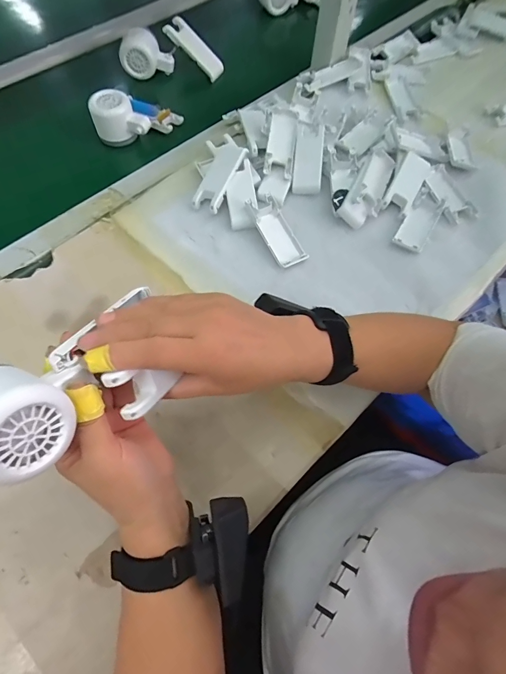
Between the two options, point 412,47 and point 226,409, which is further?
point 412,47

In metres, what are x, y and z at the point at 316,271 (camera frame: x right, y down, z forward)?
(0.081, -0.084, 0.471)

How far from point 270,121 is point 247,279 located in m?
0.228

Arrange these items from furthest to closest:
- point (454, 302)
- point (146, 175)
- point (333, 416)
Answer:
point (146, 175) > point (454, 302) > point (333, 416)

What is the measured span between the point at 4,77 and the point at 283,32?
50.4 centimetres

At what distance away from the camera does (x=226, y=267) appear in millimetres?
467

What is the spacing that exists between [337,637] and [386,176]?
50.6 cm

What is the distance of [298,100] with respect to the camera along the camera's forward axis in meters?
0.527

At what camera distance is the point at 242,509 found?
28.9cm

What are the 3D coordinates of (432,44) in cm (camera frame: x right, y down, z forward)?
(29.6, -48.3, 60.4)

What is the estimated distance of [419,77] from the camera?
0.584 metres

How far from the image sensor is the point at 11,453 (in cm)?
20.1

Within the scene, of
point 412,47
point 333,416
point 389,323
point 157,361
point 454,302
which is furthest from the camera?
point 412,47

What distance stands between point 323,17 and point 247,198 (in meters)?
0.319

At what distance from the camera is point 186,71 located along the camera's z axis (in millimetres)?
605

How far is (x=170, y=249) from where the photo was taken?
47.1 centimetres

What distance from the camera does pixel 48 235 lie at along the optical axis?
1.553 feet

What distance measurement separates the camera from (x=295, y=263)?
0.458m

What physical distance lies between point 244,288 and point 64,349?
0.252 metres

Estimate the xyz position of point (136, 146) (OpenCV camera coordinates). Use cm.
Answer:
(-17.5, -28.7, 55.1)

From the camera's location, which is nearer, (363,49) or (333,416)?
(333,416)

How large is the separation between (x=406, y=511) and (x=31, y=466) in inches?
10.48

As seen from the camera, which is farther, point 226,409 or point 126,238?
point 126,238
